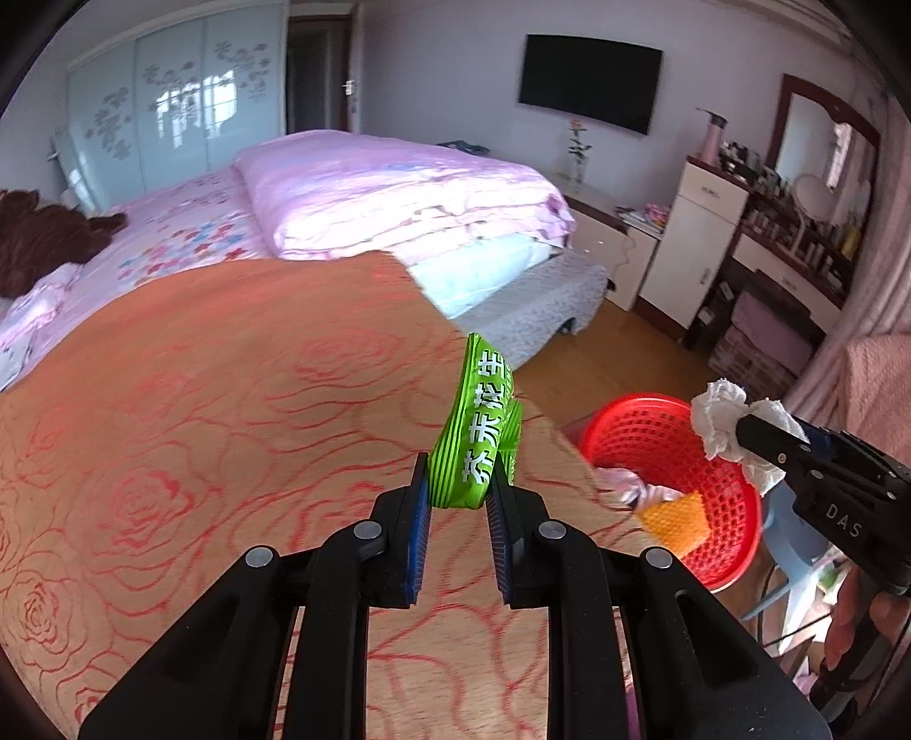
> Is the right half of the image free of the part of the orange rose-patterned cloth seen at (x=232, y=407)?
yes
> To hide the part of the orange rose-patterned cloth seen at (x=232, y=407), which half of the photo should you cover, the right or left?
left
